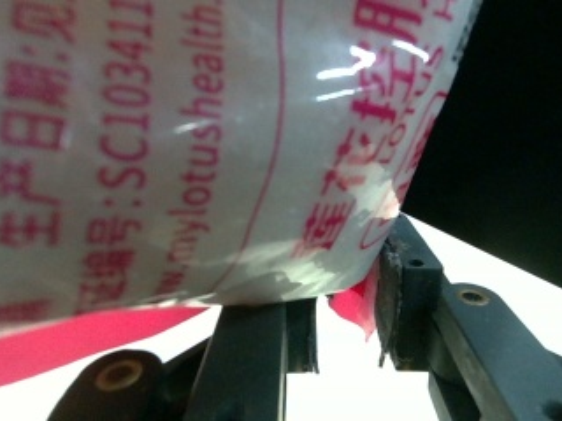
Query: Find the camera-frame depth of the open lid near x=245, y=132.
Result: not in frame
